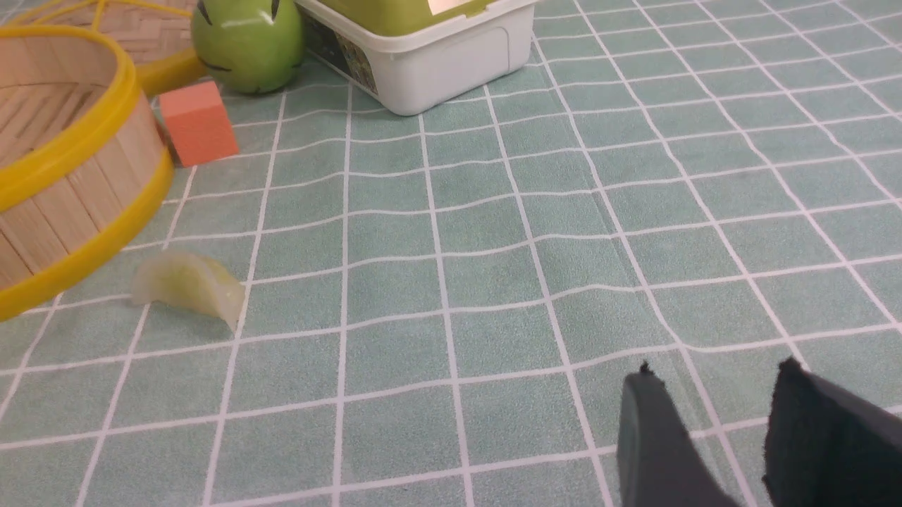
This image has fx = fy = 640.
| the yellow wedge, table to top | 2.6 centimeters |
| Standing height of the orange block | 3.5 centimeters |
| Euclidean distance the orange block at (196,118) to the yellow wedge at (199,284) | 14.0 centimeters |
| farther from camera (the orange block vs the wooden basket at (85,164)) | The orange block |
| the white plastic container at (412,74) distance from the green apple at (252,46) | 11.3 centimeters |
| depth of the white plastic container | 41.4 centimeters |
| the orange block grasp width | 3.6 centimeters |
